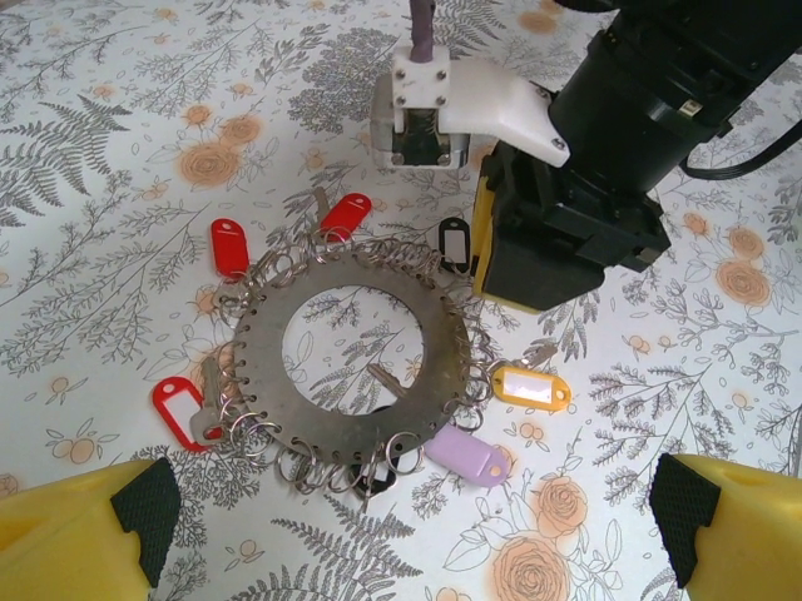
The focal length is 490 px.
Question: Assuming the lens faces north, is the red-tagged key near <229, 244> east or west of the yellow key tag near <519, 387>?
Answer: west

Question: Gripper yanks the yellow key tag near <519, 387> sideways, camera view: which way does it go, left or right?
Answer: left

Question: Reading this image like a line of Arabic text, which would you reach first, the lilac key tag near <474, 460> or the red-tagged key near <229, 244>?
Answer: the lilac key tag

